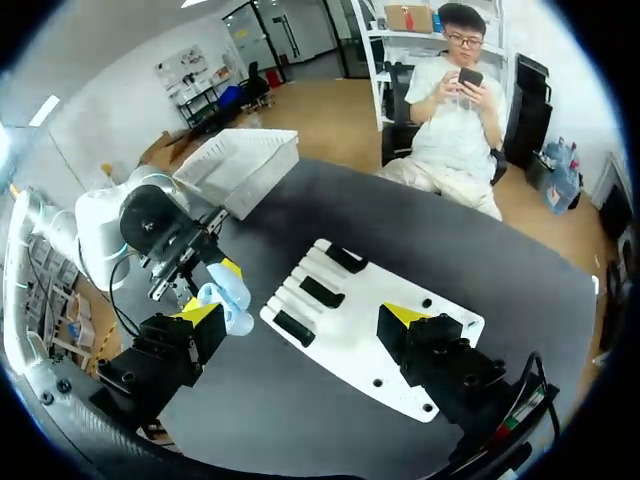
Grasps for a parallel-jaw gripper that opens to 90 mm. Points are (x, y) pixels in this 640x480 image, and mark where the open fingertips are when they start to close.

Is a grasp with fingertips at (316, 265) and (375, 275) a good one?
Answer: No

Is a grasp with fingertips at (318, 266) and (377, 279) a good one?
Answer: No

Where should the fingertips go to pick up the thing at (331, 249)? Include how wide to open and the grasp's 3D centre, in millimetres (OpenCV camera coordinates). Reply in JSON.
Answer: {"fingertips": [[339, 274], [355, 251]], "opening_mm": 43, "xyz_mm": [57, 44, 304]}

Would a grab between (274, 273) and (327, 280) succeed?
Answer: No

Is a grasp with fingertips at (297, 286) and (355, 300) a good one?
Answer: Yes

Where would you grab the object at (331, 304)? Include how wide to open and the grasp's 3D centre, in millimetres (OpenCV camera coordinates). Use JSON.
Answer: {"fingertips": [[315, 309], [332, 284]], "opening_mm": 43, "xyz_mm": [22, 88, 284]}

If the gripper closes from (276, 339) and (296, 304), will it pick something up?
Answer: Yes

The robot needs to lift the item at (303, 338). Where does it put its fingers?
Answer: [[289, 342], [308, 319]]

